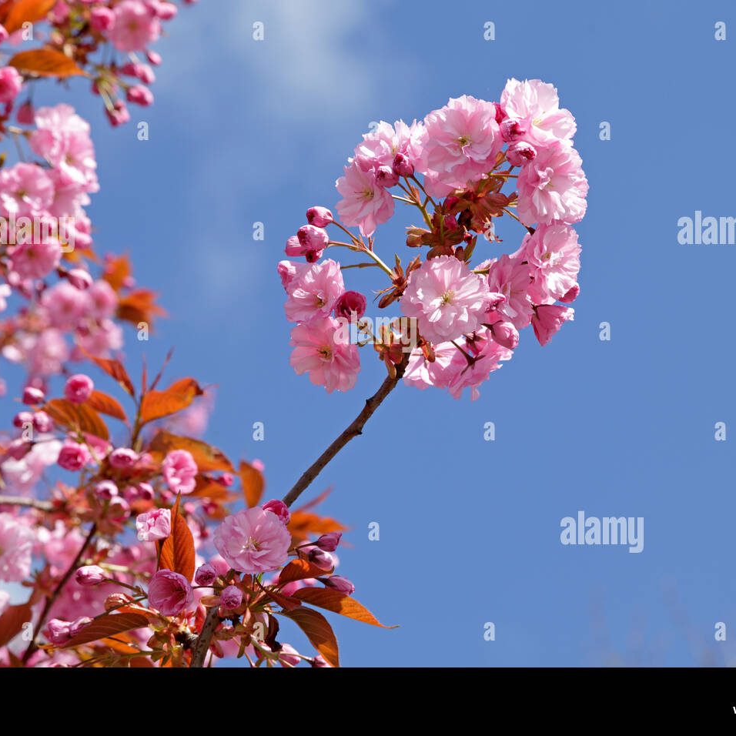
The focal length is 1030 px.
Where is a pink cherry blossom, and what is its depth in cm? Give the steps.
Location: (459, 142)
Endpoints: (434, 172), (490, 102)
Size in the image = √((490 - 434)² + (172 - 102)²) = 90 px
Real size ≈ 4.2 cm
Distance from the camera = focal length · real size / size in the image = 1030 · 4.2 / 90 = 48.1 cm
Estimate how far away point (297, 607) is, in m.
0.486
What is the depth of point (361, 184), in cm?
51.3
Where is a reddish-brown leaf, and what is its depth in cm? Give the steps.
Location: (338, 603)
Endpoints: (297, 590), (395, 627)
Size in the image = √((395 - 297)² + (627 - 590)²) = 105 px
Real size ≈ 5.0 cm
Distance from the camera = focal length · real size / size in the image = 1030 · 5.0 / 105 = 49.0 cm
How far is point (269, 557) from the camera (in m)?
0.474
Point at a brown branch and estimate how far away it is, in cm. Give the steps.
Location: (347, 433)
Endpoints: (285, 505), (409, 355)
Size in the image = √((409 - 285)² + (505 - 355)²) = 195 px
Real size ≈ 8.7 cm
Distance from the camera = focal length · real size / size in the image = 1030 · 8.7 / 195 = 46.0 cm
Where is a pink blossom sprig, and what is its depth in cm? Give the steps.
Location: (449, 235)
Endpoints: (311, 379), (569, 115)
Size in the image = √((569 - 311)² + (379 - 115)²) = 369 px
Real size ≈ 17.6 cm
Distance from the camera = focal length · real size / size in the image = 1030 · 17.6 / 369 = 49.1 cm
